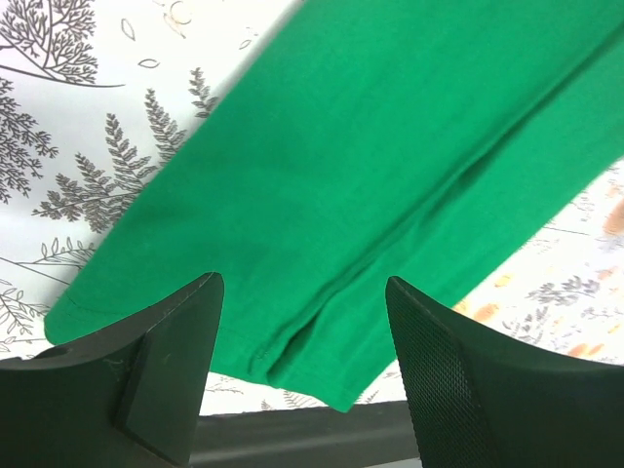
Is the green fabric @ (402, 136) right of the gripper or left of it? That's right.
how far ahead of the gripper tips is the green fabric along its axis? About 78 millimeters.
